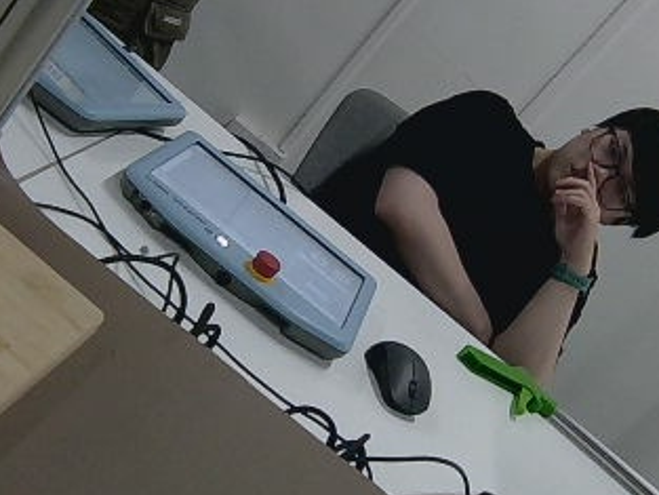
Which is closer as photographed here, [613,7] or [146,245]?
[146,245]

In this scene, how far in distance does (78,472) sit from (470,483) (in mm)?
599

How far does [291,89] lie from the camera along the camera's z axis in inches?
100.74

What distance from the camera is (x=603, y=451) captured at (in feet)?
4.37

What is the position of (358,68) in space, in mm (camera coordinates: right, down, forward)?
(77, -465, 2514)

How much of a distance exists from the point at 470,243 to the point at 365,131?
0.28 metres

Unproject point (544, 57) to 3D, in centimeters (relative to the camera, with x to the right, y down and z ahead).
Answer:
(54.2, -47.8, 243.3)

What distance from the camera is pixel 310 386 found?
95.3 cm

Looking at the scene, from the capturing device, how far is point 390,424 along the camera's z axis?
1007 mm

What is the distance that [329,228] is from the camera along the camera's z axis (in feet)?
4.31

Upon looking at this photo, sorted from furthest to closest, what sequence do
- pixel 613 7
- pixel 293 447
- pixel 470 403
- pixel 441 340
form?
pixel 613 7, pixel 441 340, pixel 470 403, pixel 293 447

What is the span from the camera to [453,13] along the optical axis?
95.91 inches

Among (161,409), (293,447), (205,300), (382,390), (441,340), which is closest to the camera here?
(161,409)

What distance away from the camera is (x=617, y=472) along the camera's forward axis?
1331mm

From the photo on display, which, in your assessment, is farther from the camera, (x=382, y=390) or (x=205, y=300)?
(x=382, y=390)

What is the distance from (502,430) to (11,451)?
0.80 meters

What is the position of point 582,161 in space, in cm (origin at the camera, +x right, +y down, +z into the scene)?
(41.2, -14.1, 157.4)

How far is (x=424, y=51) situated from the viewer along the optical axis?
2.48m

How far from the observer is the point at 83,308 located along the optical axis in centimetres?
58.6

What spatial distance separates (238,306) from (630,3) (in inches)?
68.35

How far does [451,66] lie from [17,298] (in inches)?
80.54

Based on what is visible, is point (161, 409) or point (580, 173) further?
point (580, 173)

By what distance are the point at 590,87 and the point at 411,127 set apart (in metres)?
1.00
